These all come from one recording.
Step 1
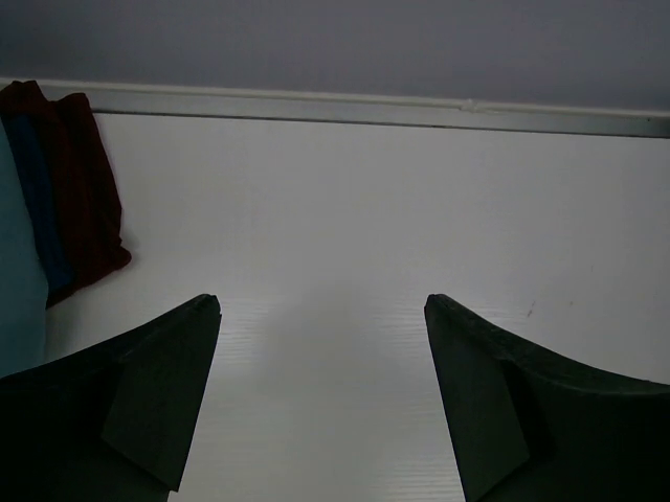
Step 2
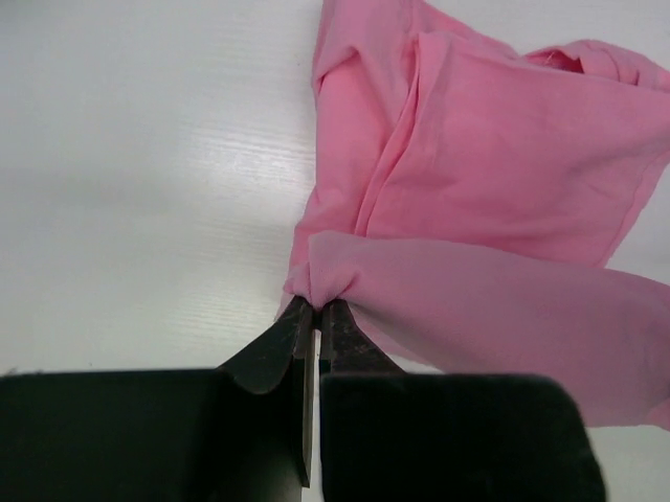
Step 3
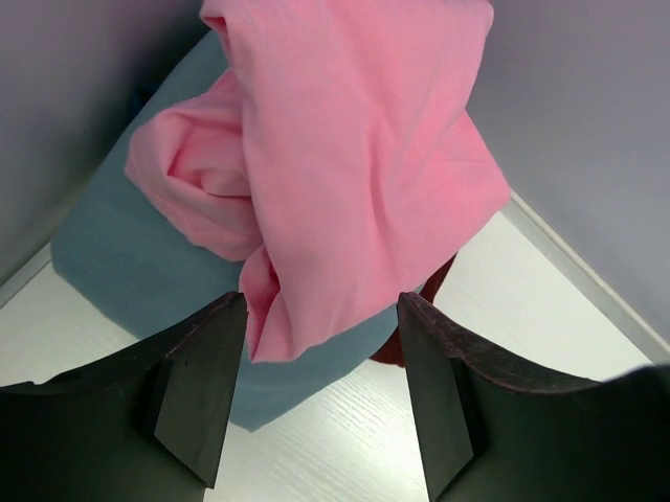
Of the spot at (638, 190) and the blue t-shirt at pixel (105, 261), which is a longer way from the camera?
spot at (638, 190)
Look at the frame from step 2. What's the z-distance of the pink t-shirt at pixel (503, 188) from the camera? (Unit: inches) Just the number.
10.6
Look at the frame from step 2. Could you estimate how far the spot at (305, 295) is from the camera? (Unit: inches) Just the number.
5.3
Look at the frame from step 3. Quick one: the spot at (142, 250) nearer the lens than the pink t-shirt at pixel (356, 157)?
nope
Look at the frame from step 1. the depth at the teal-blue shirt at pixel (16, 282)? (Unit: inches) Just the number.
11.8
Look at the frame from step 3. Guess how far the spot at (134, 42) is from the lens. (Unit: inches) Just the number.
9.1
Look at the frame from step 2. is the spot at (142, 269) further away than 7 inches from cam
yep
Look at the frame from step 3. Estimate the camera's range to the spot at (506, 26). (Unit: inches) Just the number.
11.6
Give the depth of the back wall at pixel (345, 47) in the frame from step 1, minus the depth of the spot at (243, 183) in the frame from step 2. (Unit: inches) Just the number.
2.9
